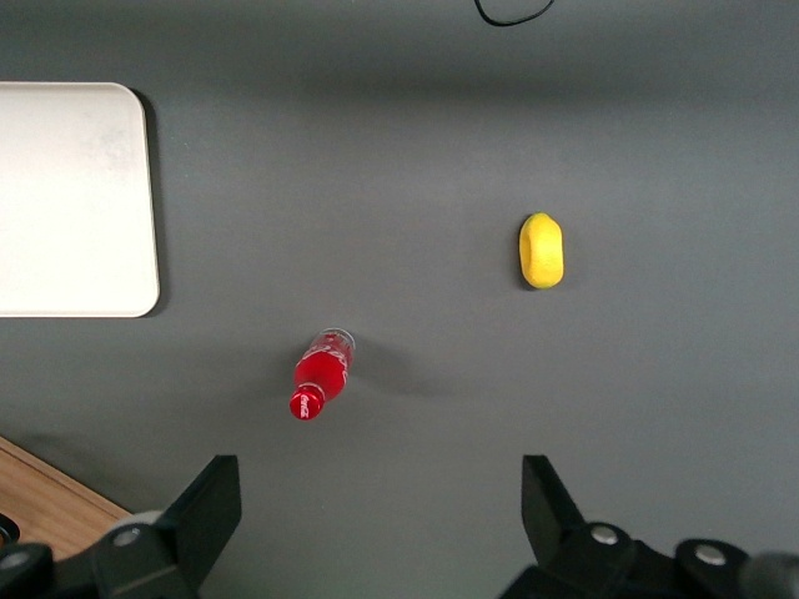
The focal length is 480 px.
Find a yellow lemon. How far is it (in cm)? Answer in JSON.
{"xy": [542, 250], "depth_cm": 53.1}
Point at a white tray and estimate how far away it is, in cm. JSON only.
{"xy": [75, 200], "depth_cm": 56.4}
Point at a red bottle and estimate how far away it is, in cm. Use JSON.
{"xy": [321, 376], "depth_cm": 45.5}
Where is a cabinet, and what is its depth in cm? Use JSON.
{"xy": [50, 502], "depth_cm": 57.8}
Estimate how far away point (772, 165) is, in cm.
56.9
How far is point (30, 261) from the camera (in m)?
0.57
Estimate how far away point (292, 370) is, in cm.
60.2
